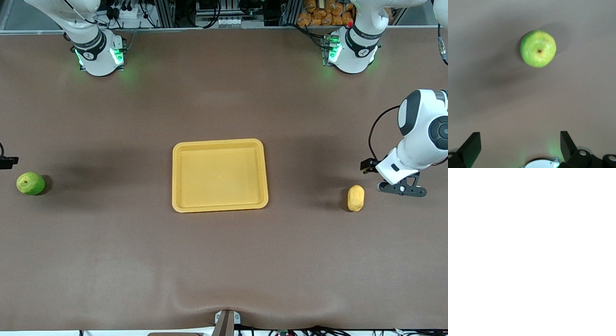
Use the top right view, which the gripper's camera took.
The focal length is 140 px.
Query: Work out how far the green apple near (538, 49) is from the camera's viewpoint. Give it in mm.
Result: The green apple near (538, 49) sits about 284 mm away.
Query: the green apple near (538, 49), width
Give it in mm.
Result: My estimate is 78 mm.
